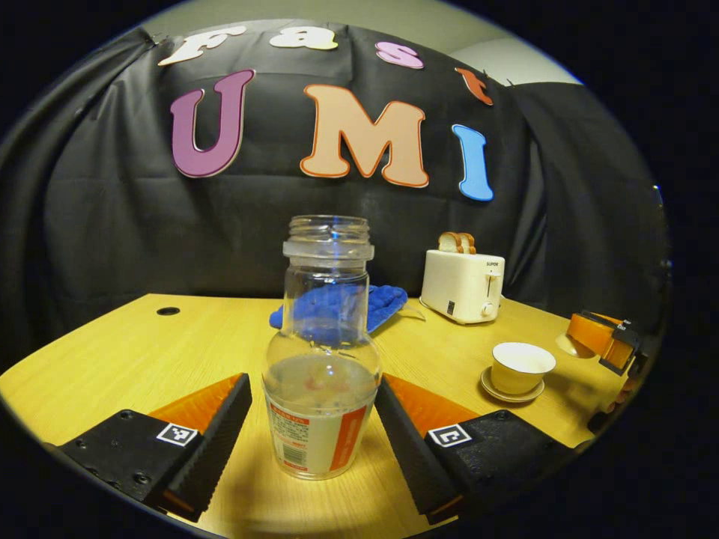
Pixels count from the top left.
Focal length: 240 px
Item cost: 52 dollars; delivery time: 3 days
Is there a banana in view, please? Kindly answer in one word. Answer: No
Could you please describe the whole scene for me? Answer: A clear bottle with a red and white label stands between the gripper's two fingers on a light wooden table. Behind it are a blue item, a white toaster holding bread, and a white cup on a saucer. A black cloth backdrop carries colourful letters, and part of another orange and black device shows at the right.
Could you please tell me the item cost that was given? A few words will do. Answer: 52 dollars
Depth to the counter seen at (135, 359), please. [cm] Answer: about 19.5 centimeters
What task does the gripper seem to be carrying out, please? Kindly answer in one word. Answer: Grasping
